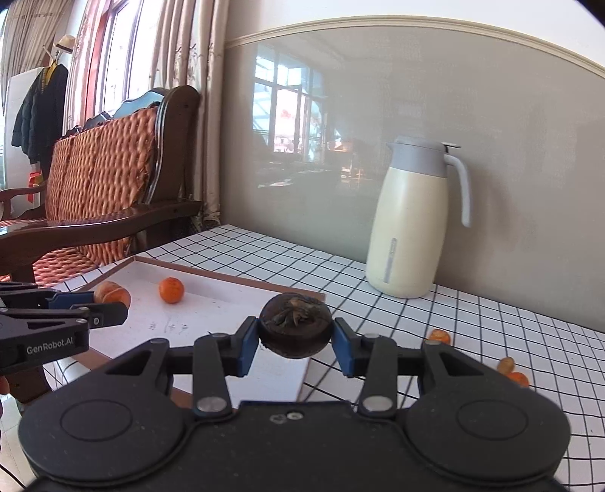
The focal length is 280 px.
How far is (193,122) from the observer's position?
0.724 m

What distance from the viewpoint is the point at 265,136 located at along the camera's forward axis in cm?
70.4

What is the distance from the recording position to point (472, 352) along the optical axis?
0.341m

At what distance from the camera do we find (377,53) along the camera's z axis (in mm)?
488

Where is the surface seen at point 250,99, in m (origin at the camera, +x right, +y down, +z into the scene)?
(-0.124, -0.441, 0.693)

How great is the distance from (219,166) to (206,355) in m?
0.795

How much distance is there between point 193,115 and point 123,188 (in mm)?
305

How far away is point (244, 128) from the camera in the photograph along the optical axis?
73.0 cm

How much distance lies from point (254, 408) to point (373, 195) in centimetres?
59.9

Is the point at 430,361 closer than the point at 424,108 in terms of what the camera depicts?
Yes

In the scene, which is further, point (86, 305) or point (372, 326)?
point (372, 326)

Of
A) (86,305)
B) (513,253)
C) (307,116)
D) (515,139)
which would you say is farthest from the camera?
(307,116)

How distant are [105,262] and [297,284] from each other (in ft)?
2.378

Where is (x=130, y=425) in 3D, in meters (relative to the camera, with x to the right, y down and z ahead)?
(-0.034, 0.035, 0.044)

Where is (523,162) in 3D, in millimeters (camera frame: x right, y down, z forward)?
(452, -188, 400)

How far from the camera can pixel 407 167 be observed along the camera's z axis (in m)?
0.421

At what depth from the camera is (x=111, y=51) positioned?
133.2 cm

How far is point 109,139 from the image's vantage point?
0.821 metres

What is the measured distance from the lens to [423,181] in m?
0.411

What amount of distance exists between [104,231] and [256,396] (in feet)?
1.691

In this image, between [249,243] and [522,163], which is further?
[249,243]

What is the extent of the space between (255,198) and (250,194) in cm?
2.4

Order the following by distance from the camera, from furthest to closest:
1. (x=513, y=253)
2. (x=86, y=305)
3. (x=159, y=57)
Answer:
(x=159, y=57) > (x=513, y=253) > (x=86, y=305)
